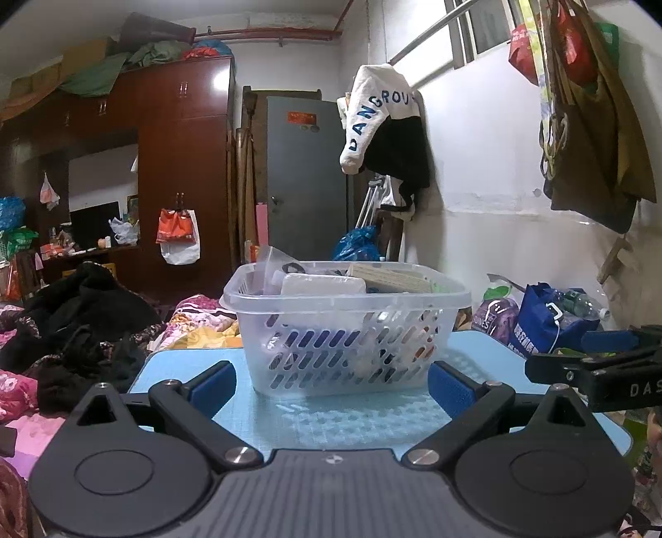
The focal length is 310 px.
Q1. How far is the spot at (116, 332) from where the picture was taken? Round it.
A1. 1.0 m

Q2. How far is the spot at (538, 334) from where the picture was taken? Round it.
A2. 0.7 m

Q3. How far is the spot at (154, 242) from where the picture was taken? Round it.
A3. 2.3 m

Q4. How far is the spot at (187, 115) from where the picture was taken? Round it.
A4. 2.0 m

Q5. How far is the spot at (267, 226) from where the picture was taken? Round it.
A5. 2.8 m

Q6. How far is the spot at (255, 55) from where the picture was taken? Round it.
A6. 2.4 m

